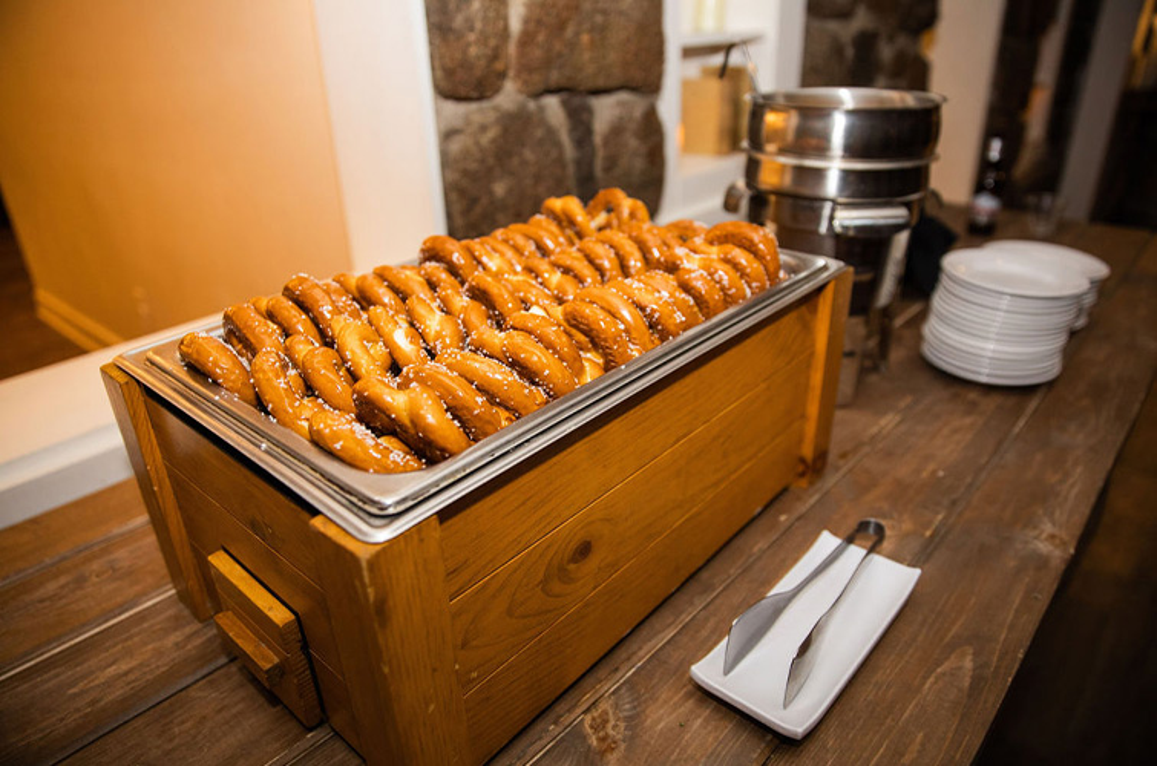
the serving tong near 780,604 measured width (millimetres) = 49
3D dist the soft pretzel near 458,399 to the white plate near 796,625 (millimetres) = 347
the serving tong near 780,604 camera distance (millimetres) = 782
